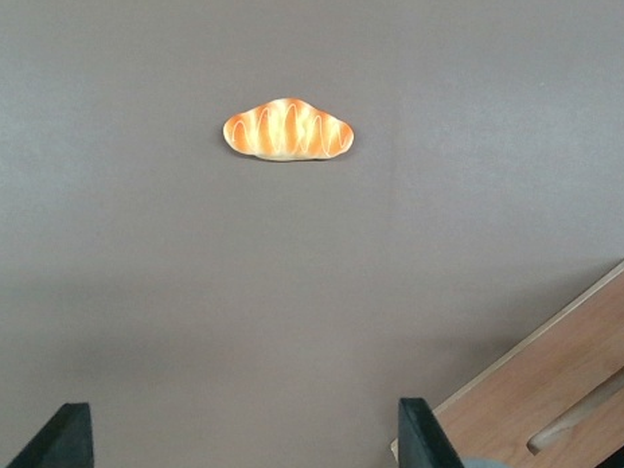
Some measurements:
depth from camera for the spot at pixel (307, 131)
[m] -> 0.524 m
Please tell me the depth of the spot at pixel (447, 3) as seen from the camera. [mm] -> 547 mm
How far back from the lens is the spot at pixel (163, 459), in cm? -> 56.6 cm
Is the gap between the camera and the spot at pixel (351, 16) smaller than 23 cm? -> no
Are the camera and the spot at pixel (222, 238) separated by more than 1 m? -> no
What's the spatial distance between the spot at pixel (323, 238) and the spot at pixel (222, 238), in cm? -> 10.7 cm
